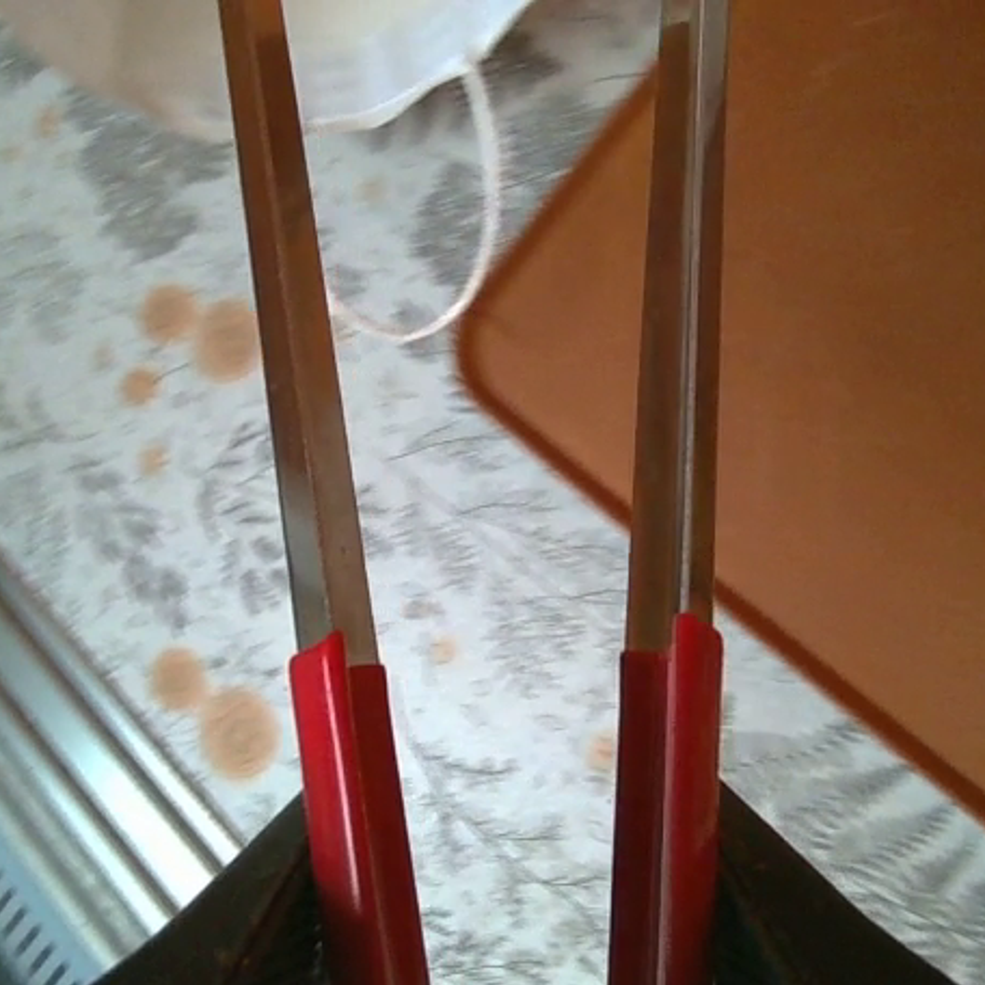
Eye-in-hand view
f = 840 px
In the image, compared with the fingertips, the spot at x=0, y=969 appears lower.
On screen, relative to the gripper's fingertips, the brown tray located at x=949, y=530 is higher.
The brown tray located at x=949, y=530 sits 11 inches from the camera.
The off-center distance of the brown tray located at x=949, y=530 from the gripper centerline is 6 inches right.
